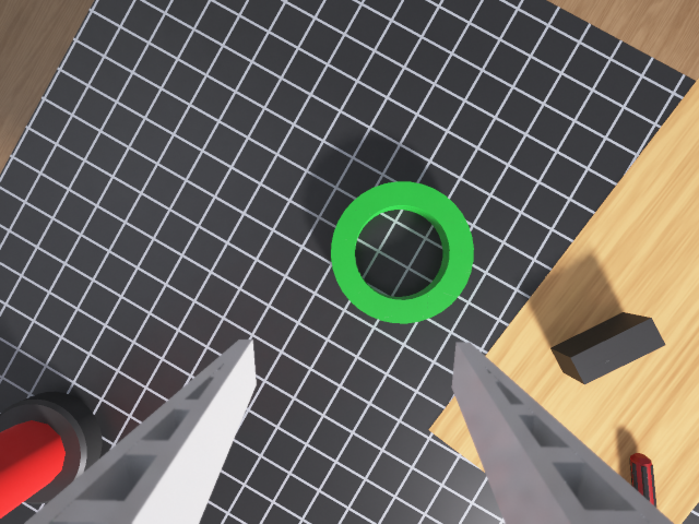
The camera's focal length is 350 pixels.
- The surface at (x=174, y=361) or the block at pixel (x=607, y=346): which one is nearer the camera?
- the block at pixel (x=607, y=346)
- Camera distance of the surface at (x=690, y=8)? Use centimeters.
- approx. 110.9 cm
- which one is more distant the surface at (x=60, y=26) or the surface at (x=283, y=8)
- the surface at (x=60, y=26)
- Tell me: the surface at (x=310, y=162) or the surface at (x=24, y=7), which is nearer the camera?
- the surface at (x=310, y=162)
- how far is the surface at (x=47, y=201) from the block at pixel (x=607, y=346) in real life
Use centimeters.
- approx. 48.7 cm
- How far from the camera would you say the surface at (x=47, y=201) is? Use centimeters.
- approx. 31.6 cm
